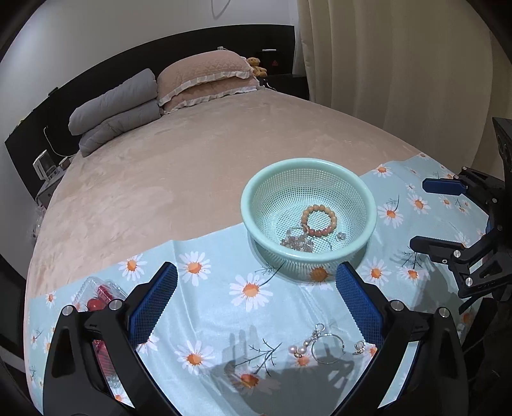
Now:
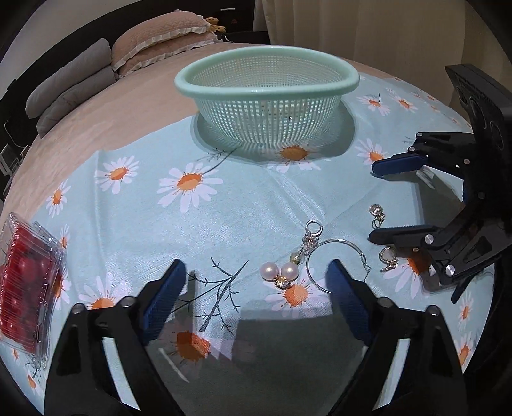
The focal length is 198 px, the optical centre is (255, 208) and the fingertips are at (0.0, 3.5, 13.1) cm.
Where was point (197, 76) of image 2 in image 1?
[255, 196]
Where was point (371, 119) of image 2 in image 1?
[383, 235]
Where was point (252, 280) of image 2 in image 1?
[283, 352]
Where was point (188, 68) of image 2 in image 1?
[248, 191]
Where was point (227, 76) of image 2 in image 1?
[277, 187]
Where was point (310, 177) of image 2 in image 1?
[325, 295]
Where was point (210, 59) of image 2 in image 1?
[263, 173]
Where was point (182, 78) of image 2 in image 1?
[246, 207]
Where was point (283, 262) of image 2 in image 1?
[300, 344]
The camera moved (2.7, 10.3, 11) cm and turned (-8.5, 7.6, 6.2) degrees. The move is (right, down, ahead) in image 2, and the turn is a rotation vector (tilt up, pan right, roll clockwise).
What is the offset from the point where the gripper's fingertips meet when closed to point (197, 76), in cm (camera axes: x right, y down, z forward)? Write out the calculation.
Match in image 1: (255, 196)
Lens distortion: too large to triangulate
Estimated depth: about 20.6 cm
Right of the camera: about -7.4 cm
Down from the camera: about -17.0 cm
Offset = (right, down, depth) - fingertips = (-7.4, -17.0, 20.6) - (0.0, 3.5, 13.1) = (-7.4, -20.5, 7.5) cm
Would the fingertips close on that exact spot? no
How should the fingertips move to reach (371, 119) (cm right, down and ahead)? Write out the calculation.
Match in image 1: (383, 235)
Lens distortion: too large to triangulate
Estimated depth: about 22.4 cm
Right of the camera: about 16.4 cm
Down from the camera: about -12.6 cm
Offset = (right, down, depth) - fingertips = (16.4, -12.6, 22.4) - (0.0, 3.5, 13.1) = (16.4, -16.1, 9.3) cm
Would the fingertips close on that exact spot? no
